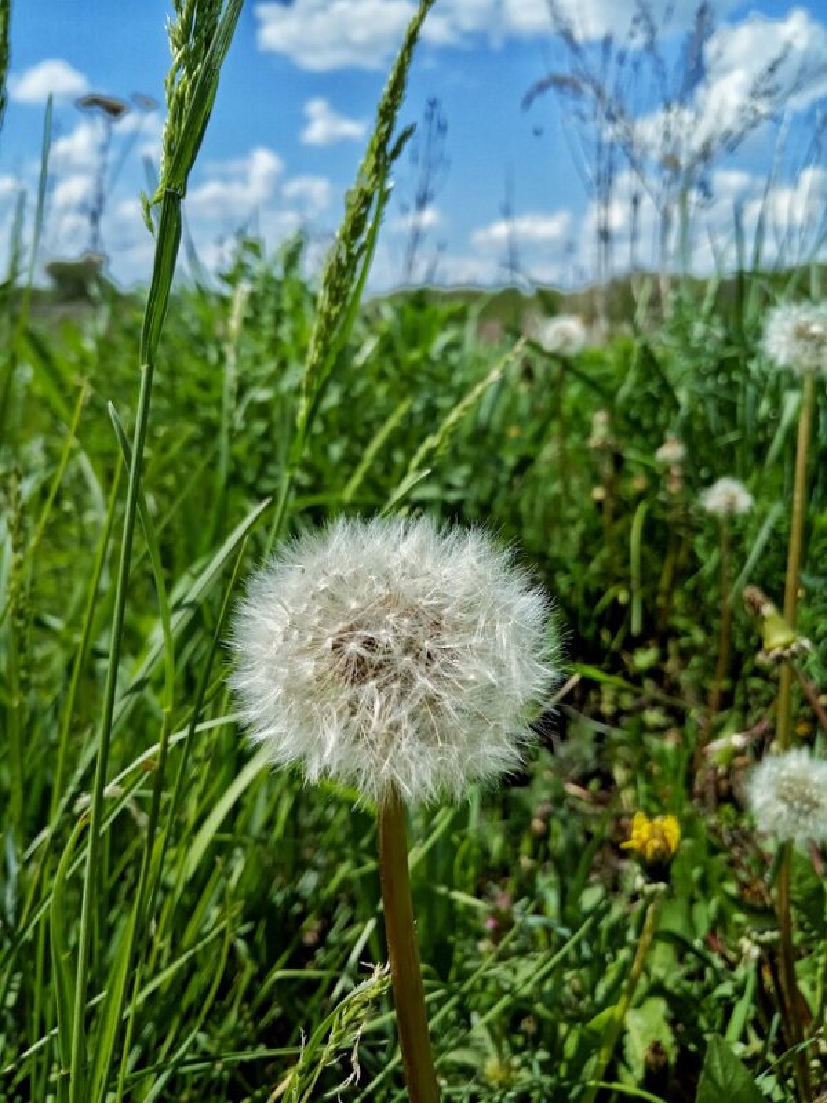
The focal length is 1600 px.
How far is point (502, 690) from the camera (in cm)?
22.3
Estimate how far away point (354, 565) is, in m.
0.231
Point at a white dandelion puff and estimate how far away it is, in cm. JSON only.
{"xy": [392, 656], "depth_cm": 22.1}
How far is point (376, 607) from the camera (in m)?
0.225
